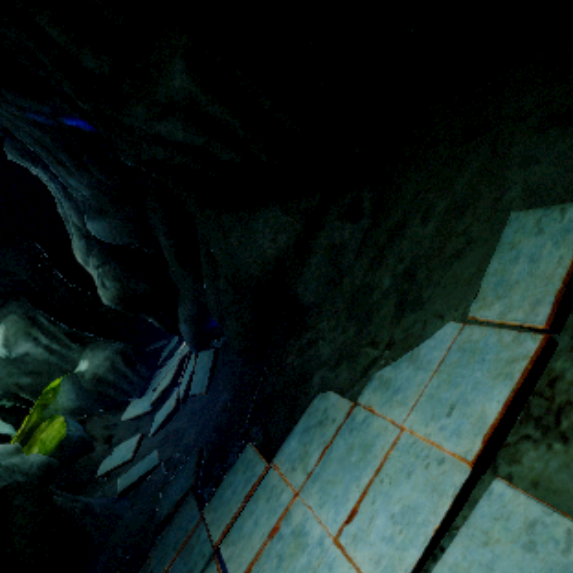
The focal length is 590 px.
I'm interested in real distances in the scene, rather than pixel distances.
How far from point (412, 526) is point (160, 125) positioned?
203 inches

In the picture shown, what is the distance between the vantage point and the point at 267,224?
643 cm

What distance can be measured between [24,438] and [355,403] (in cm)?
1041

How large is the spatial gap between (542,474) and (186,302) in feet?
26.4

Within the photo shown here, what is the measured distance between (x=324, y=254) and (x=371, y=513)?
10.4 ft

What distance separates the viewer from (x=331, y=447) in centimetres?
430

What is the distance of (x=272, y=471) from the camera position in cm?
489

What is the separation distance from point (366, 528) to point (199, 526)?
2.78 m

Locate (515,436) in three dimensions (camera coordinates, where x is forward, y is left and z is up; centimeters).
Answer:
(285, -118, -78)

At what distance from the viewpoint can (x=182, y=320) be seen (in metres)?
10.4

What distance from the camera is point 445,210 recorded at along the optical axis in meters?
4.76

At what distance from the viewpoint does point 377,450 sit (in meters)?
3.71

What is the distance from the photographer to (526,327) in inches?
126

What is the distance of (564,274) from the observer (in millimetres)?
3017

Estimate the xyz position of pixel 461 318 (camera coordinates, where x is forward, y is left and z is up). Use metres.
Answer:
(3.80, -1.19, -0.22)

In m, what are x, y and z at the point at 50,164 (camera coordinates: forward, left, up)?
(9.94, 3.60, 1.86)

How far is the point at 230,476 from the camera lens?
18.2 ft
